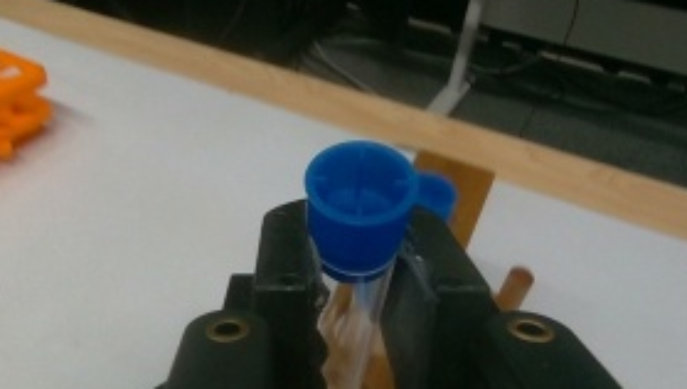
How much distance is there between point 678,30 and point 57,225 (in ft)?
5.315

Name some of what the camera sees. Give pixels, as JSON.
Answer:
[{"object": "blue-capped tube", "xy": [360, 210]}]

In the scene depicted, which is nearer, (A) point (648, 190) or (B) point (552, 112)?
(A) point (648, 190)

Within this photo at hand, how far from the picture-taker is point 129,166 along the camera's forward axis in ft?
1.157

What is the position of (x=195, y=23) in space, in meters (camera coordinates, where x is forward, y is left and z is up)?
(1.578, 0.442, 0.508)

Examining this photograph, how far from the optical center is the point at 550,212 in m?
0.361

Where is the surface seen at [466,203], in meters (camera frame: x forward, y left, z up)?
(0.223, -0.049, -0.004)

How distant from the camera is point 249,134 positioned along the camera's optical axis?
39.7 cm

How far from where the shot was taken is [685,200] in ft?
1.389

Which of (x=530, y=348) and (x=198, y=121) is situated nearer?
(x=530, y=348)

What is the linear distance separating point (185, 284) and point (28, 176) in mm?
147

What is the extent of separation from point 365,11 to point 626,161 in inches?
39.45

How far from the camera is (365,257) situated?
69mm

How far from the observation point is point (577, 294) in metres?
0.308

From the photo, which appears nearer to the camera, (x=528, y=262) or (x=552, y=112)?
(x=528, y=262)

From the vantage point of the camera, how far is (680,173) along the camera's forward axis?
5.219ft

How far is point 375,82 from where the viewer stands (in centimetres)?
184.9

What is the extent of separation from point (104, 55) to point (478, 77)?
163.0 cm
